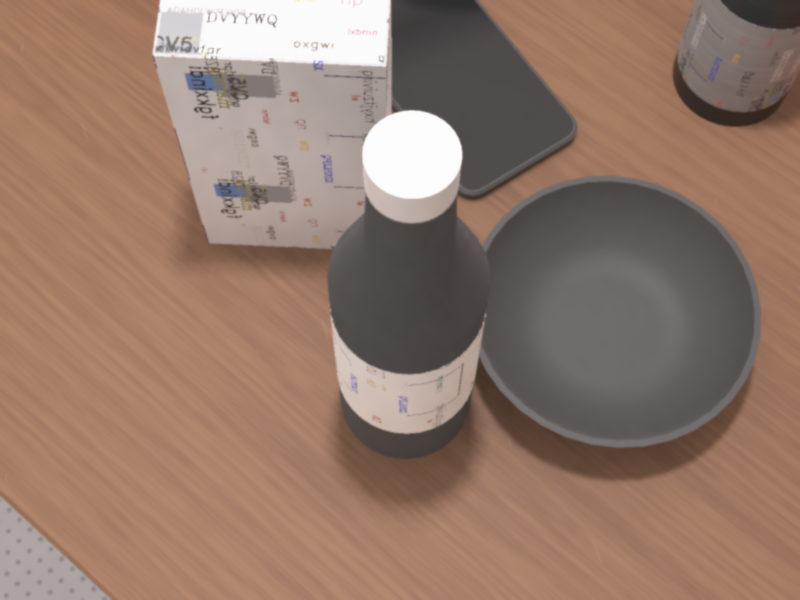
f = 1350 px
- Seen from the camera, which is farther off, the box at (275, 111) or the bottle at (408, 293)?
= box
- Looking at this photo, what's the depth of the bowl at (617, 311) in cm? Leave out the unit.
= 63.6
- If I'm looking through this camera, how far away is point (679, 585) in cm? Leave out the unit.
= 59.1
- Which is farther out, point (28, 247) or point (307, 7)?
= point (28, 247)
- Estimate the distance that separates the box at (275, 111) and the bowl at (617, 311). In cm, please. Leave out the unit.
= 20.0
